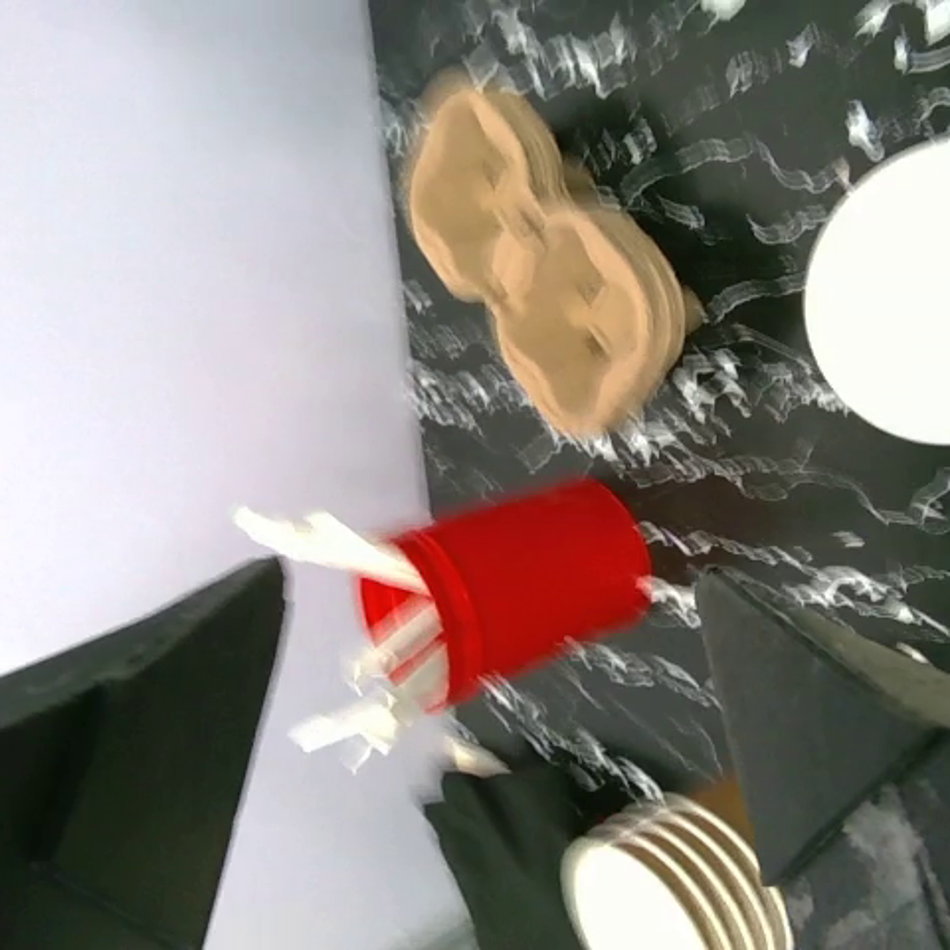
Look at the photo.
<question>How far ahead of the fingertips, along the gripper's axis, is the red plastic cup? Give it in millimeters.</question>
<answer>166</answer>
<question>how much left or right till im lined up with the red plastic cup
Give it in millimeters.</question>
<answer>right: 18</answer>
